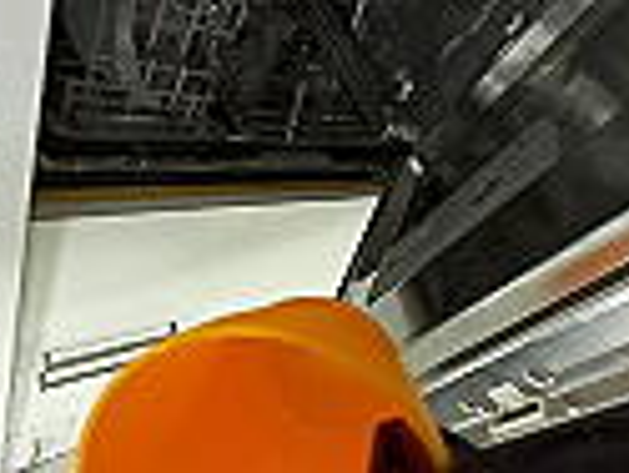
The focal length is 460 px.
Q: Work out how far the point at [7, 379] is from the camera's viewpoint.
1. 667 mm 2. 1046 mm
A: 1
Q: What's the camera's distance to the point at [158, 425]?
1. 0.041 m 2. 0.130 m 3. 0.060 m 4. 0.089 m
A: 2
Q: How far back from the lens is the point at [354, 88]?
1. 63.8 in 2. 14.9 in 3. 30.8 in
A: 3
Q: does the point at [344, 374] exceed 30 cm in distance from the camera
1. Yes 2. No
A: 2
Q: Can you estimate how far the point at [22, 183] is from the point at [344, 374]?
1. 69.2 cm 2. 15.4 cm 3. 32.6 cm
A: 3
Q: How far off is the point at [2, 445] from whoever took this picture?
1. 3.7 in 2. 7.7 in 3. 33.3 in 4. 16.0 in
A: 3
